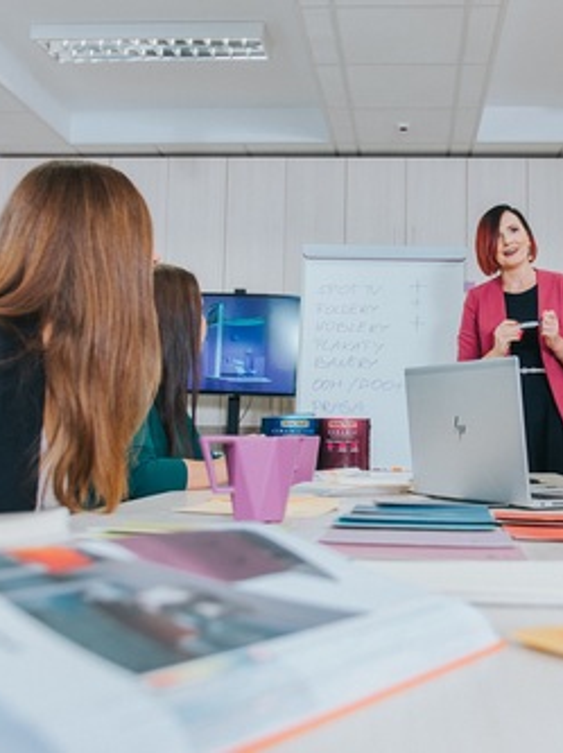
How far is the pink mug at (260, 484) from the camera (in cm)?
90.3
